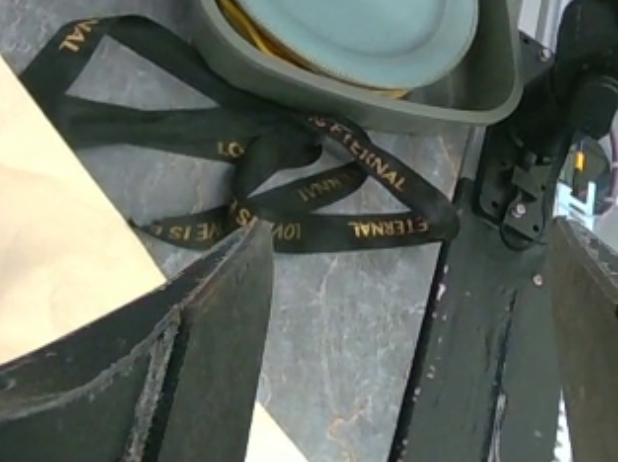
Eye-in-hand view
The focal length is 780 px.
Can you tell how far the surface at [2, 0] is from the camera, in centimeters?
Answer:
47.0 centimeters
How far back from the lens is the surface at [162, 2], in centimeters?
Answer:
51.9 centimeters
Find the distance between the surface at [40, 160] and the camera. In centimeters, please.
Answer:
44.2 centimeters
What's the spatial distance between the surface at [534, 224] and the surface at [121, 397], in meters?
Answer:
0.536 meters
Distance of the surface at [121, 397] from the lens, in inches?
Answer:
3.1 inches
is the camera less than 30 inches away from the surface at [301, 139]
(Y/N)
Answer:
Y
